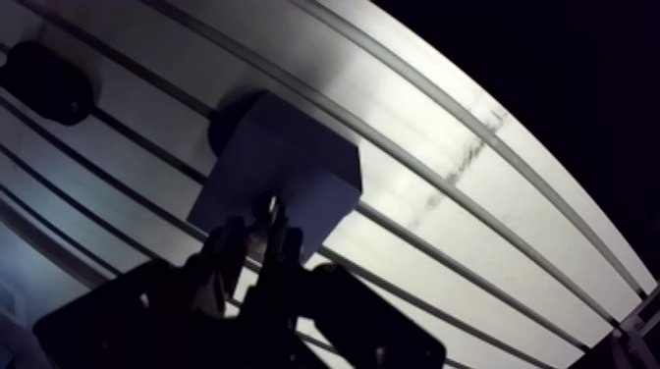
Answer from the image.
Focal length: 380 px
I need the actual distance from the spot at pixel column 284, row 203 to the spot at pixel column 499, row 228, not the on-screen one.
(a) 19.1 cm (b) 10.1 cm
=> a
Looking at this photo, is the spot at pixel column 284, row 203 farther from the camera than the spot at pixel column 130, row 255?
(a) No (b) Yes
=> a
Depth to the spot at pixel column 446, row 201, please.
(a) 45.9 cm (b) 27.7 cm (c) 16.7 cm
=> b
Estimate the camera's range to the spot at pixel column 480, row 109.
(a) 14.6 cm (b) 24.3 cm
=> b
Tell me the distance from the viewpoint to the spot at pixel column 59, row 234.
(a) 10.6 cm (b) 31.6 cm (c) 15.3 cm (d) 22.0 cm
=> b
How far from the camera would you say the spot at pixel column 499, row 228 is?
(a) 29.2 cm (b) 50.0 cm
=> a
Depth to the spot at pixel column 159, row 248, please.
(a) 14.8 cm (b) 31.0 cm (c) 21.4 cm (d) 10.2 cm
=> b
